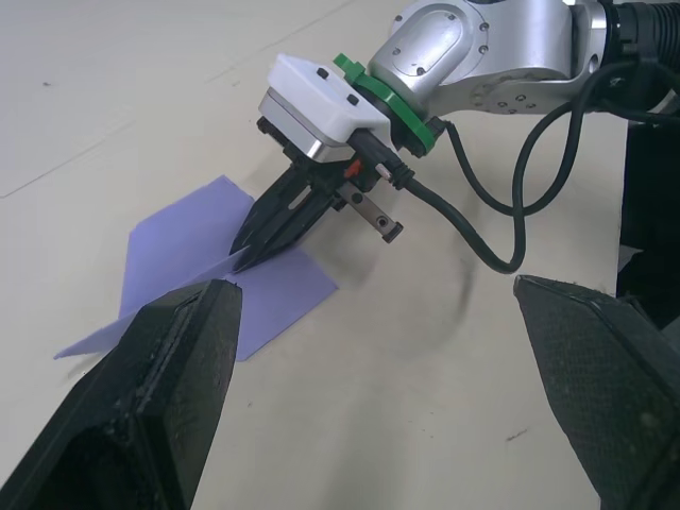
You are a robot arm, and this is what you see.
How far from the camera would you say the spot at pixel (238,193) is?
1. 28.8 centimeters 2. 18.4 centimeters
1. 28.8 centimeters
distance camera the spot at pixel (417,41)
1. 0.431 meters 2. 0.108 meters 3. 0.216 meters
3. 0.216 meters
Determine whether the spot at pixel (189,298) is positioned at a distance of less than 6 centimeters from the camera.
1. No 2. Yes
1. No
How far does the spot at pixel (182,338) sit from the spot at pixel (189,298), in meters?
0.014 meters.
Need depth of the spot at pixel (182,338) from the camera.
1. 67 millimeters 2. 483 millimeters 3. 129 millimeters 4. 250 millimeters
1. 67 millimeters
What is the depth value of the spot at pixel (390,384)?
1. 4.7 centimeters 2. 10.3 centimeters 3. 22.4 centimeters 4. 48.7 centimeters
3. 22.4 centimeters
